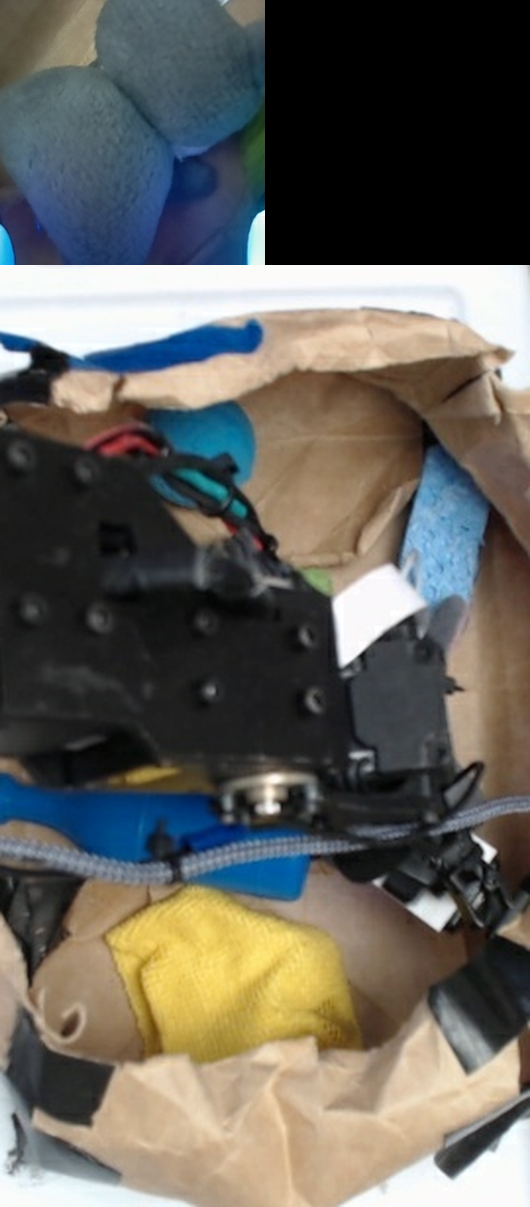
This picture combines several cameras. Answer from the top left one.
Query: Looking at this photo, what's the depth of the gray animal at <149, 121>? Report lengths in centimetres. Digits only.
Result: 5.9
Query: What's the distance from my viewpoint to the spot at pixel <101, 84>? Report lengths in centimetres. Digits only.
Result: 6.0
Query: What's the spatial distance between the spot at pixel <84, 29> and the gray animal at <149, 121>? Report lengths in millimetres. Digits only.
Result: 49
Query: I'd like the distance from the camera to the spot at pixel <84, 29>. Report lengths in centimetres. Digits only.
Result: 9.4
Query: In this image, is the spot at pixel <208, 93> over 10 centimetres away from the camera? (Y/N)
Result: N.
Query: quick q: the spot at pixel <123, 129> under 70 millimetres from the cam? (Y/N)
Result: Y.
